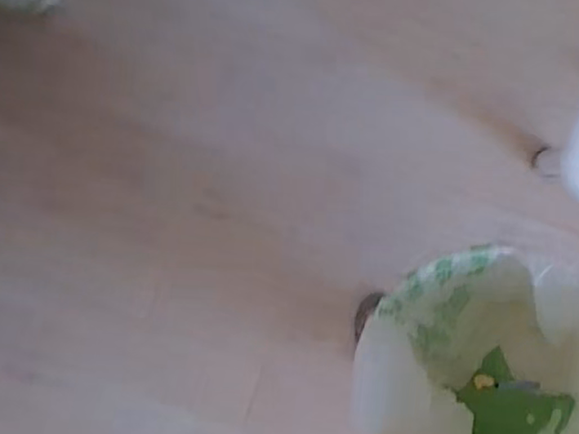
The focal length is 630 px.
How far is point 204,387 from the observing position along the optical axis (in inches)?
57.07

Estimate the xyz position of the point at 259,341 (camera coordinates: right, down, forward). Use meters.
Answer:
(-0.051, 0.259, 1.360)

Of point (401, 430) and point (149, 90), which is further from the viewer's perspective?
point (149, 90)

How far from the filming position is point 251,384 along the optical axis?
1371 mm

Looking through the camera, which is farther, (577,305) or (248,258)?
(248,258)

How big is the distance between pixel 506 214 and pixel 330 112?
0.419m

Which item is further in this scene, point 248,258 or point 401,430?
point 248,258

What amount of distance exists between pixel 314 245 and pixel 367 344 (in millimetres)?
684

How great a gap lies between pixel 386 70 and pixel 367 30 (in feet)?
0.275

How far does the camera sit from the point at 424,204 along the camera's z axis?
128.2 centimetres

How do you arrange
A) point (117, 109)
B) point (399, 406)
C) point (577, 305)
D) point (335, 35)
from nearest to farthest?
1. point (577, 305)
2. point (399, 406)
3. point (335, 35)
4. point (117, 109)

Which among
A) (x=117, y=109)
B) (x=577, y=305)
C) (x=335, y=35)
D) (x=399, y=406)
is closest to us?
(x=577, y=305)

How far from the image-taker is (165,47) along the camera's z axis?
54.83 inches

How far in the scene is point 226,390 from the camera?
56.74 inches

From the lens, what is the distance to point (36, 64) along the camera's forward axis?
147.1 centimetres

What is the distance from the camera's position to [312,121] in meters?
1.255

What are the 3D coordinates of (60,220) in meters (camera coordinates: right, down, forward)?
(-0.451, 0.008, 1.431)

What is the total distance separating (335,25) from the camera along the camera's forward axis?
1.194 meters

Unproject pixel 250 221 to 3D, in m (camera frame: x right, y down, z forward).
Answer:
(-0.068, 0.010, 1.334)

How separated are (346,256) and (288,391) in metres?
0.320

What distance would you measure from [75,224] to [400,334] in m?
1.009

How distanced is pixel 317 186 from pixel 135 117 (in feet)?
1.487

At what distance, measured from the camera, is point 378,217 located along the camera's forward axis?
4.226 feet
